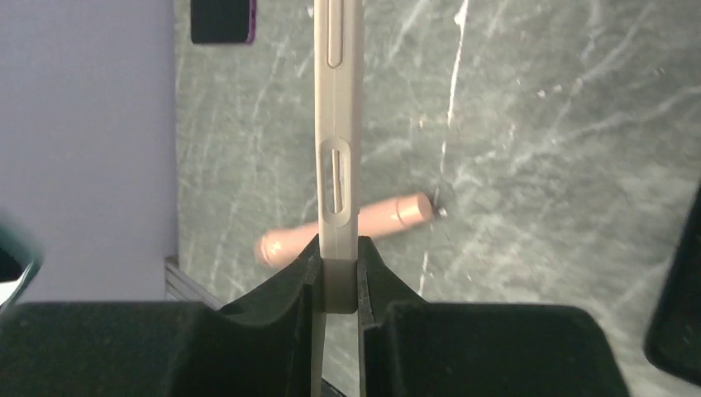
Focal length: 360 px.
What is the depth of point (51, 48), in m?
0.506
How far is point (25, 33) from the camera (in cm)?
48.3
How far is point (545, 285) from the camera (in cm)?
27.2
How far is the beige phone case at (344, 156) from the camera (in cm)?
10.0
